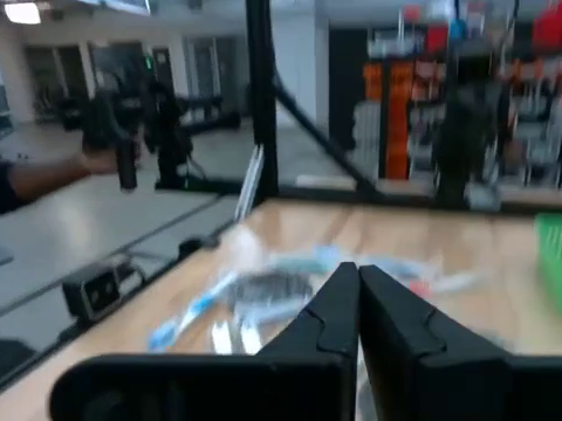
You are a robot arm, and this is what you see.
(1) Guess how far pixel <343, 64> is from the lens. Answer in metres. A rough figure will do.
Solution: 3.98m
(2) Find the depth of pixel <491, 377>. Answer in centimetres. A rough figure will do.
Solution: 4cm
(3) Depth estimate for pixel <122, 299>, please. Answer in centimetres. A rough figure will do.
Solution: 44cm
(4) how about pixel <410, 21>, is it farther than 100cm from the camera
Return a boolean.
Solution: true
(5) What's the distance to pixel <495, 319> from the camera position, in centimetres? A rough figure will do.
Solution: 37cm
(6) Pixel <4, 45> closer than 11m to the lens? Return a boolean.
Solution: true
